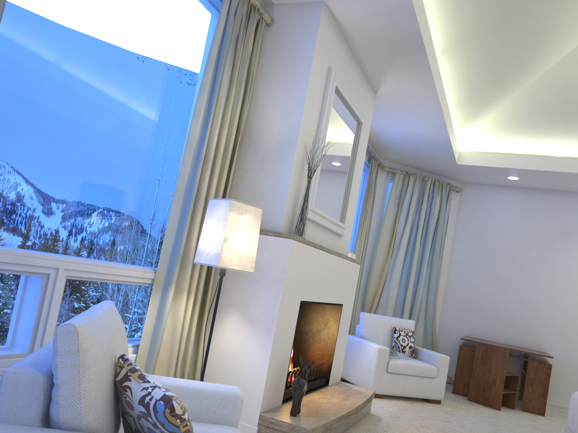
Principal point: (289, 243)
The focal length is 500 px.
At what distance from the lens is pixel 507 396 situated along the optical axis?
5.16 m

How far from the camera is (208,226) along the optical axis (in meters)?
2.36

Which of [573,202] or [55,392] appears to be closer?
[55,392]

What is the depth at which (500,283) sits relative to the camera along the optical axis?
6046 mm

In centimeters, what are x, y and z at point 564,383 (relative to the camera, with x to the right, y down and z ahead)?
(311, 159, 565)

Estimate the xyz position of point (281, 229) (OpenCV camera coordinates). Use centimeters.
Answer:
(-4, -8, 279)

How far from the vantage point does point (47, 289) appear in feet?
6.22

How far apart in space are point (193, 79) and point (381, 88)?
6.01ft

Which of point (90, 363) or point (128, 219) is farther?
point (128, 219)

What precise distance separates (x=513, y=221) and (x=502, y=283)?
0.77 meters

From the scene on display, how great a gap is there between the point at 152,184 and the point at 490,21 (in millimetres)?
2753

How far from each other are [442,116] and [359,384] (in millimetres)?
2480

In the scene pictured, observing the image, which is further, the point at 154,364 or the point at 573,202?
the point at 573,202

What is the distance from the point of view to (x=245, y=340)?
8.88 feet

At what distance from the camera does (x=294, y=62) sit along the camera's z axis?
9.50ft

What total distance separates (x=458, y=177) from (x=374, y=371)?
296 cm

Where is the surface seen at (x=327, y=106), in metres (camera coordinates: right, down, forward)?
(0.23, -0.84, 3.06)

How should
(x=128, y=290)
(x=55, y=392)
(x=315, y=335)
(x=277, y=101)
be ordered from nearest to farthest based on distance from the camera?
(x=55, y=392), (x=128, y=290), (x=277, y=101), (x=315, y=335)

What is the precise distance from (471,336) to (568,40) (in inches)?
134

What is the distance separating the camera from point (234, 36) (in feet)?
8.72

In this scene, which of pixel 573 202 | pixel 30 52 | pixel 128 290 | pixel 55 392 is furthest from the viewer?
pixel 573 202

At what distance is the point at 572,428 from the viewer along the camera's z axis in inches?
120

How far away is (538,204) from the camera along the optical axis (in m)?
6.00
